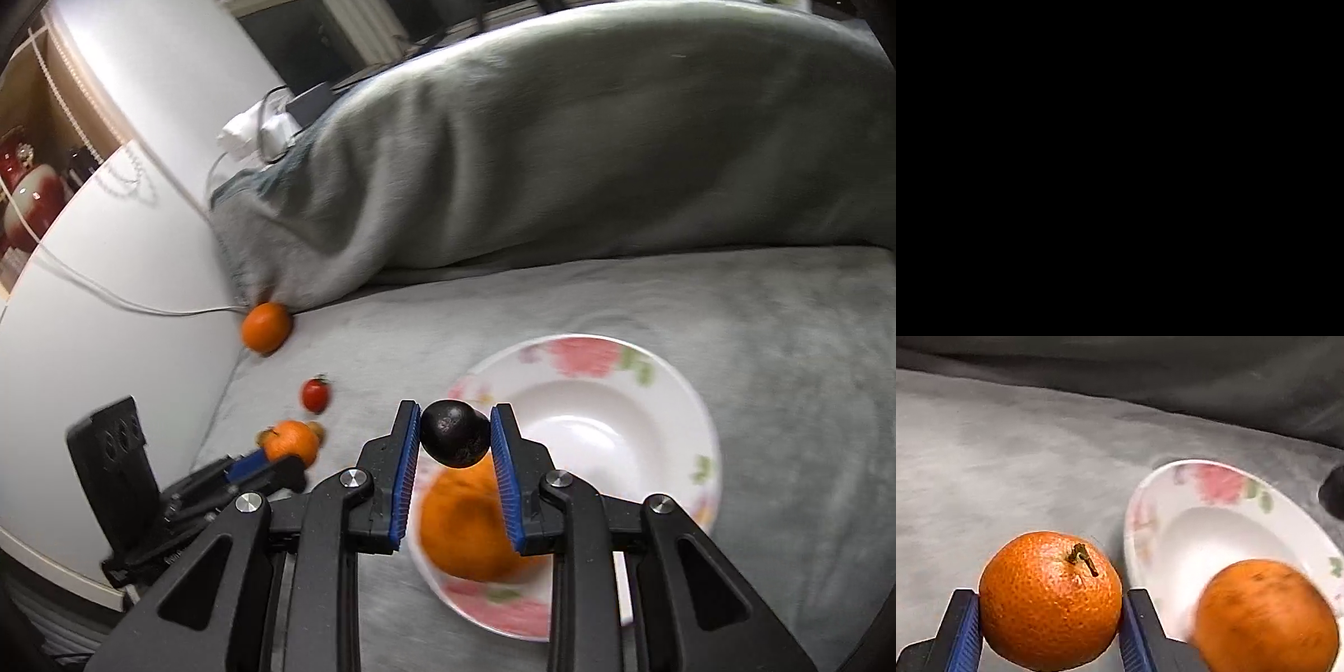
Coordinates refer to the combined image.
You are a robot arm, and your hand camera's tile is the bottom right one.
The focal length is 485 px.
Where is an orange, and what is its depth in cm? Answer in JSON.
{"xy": [1051, 610], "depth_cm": 10.8}
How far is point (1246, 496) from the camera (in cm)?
29.7
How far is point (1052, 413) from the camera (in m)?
0.317
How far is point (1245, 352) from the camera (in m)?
0.374
